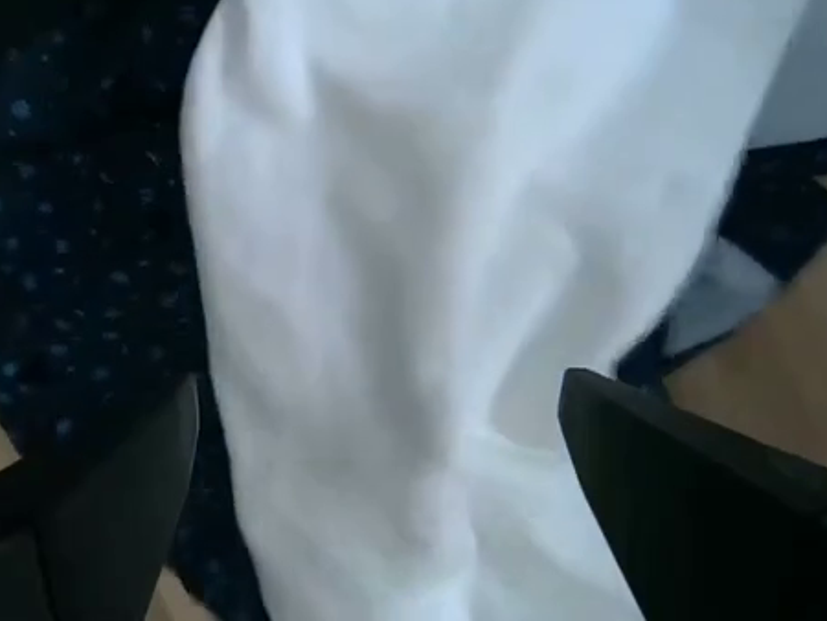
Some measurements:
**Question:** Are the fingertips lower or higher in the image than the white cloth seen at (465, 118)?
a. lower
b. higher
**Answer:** a. lower

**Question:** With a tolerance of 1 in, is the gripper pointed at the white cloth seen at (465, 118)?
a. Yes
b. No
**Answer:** b. No

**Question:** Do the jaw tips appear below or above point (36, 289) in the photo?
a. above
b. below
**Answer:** b. below

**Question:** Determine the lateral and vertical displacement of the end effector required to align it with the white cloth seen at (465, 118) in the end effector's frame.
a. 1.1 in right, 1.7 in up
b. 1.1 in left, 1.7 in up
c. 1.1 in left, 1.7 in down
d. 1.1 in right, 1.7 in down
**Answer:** a. 1.1 in right, 1.7 in up

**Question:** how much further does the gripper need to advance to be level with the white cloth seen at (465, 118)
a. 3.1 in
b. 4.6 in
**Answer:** a. 3.1 in

